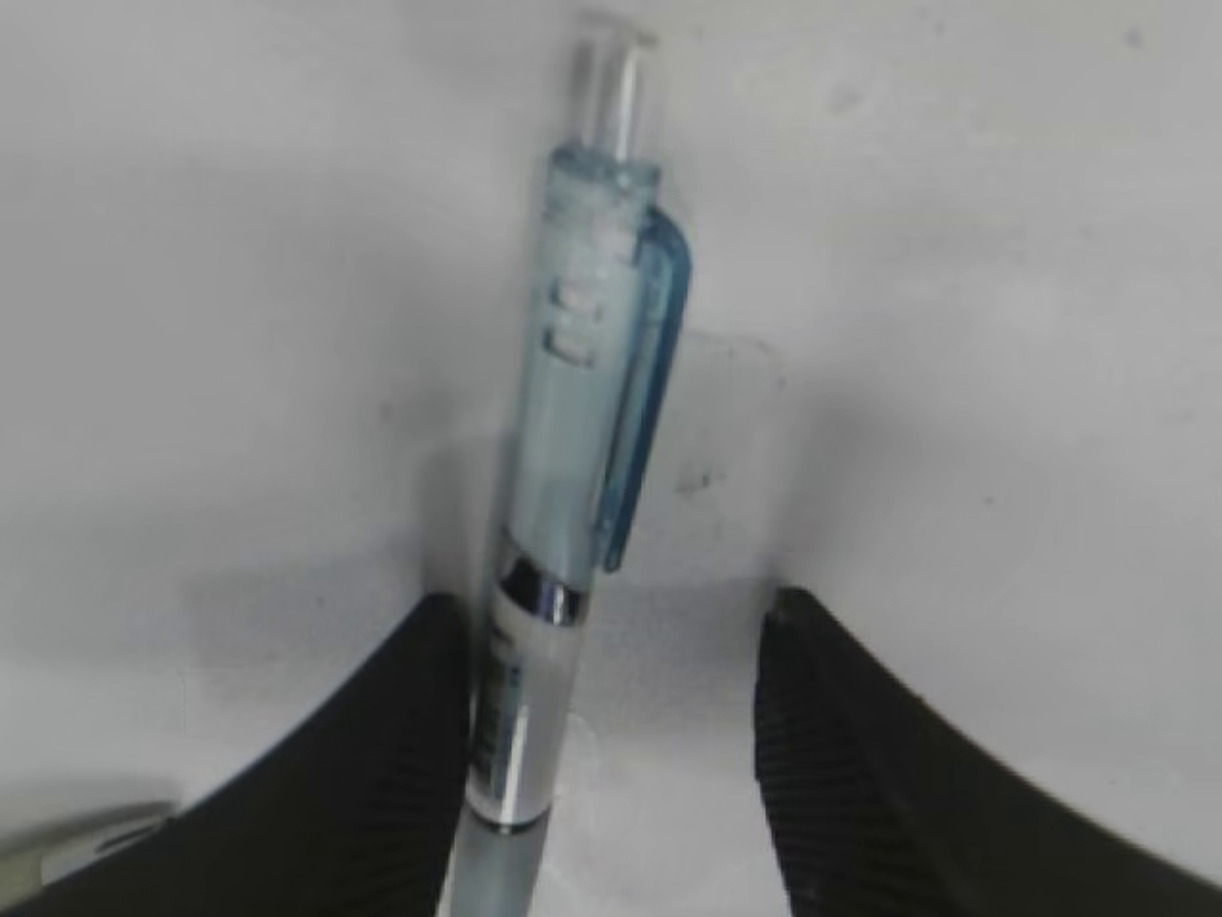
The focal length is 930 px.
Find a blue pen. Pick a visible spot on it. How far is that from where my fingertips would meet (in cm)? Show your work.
Where the fingertips would meet: at (605, 618), depth: about 12.1 cm
Blue pen: at (613, 272), depth: about 9.4 cm
Forward = object depth - fingertip depth = 9.4 - 12.1 = -2.7 cm
Right of the fingertips: about 0.1 cm
Down from the fingertips: about -4.0 cm
Straight-line distance = sqrt(forward^2 + right^2 + down^2) = sqrt((-2.7)^2 + 0.1^2 + (-4.0)^2) = 4.8 cm
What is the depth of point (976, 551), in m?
0.121
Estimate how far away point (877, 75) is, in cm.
9.3
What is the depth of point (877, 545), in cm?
11.9
